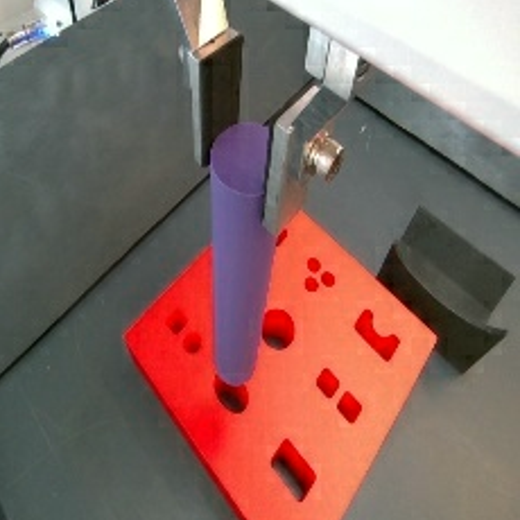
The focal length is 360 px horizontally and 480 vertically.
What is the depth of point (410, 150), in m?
0.548
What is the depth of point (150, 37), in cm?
45.7
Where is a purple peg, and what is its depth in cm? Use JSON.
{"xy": [243, 263], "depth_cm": 17.0}
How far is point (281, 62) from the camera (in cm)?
55.6
